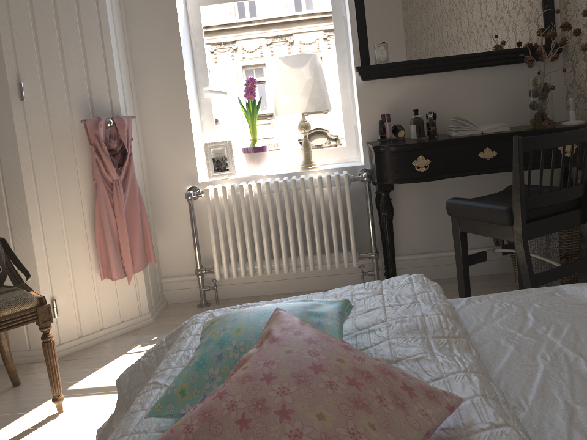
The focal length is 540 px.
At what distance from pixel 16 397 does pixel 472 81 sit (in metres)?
2.66

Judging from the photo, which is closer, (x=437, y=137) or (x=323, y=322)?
(x=323, y=322)

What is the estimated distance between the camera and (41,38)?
2.45 metres

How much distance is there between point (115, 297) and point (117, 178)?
0.62m

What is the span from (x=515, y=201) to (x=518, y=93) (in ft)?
3.79

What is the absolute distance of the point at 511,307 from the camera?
4.61 feet

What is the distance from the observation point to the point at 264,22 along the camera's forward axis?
3.14 metres

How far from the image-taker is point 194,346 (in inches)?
52.3

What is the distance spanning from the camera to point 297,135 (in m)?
3.27

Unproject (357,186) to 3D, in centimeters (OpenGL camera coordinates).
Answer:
(36, 19, -306)

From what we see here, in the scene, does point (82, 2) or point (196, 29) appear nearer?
point (82, 2)

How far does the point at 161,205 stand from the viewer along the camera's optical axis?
3133mm

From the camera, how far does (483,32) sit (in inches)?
112

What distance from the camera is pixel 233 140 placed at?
3.29 metres

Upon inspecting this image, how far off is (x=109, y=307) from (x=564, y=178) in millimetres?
2499

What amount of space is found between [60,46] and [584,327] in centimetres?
243

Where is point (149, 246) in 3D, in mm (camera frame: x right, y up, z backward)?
(-764, -139, -2902)

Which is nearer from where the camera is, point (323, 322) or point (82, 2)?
point (323, 322)

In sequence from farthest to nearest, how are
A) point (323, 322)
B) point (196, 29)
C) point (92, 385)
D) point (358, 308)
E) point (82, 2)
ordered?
1. point (196, 29)
2. point (82, 2)
3. point (92, 385)
4. point (358, 308)
5. point (323, 322)

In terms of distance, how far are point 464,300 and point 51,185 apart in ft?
6.46

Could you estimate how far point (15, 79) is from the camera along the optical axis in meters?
2.40

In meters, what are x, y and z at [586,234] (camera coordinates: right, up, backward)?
(1.20, -0.06, -2.24)

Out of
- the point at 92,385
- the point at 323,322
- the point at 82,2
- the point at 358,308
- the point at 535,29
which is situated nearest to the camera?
the point at 323,322
